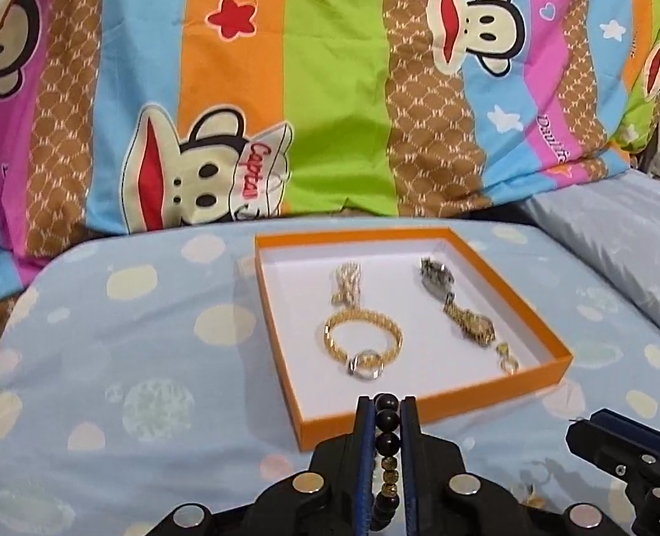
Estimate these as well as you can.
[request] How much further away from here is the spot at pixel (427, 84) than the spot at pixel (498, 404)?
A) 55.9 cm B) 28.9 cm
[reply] B) 28.9 cm
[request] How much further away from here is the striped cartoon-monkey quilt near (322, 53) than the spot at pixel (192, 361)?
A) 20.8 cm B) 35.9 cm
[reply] A) 20.8 cm
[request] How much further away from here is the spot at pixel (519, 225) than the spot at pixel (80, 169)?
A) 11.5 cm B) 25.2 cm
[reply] A) 11.5 cm
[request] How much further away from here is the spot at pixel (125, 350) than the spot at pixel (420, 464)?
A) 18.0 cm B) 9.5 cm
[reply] A) 18.0 cm
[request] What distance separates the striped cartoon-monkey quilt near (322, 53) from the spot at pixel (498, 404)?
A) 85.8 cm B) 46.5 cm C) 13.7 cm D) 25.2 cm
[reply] B) 46.5 cm
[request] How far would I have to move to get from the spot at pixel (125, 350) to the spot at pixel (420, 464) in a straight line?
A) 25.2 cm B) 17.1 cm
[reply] A) 25.2 cm
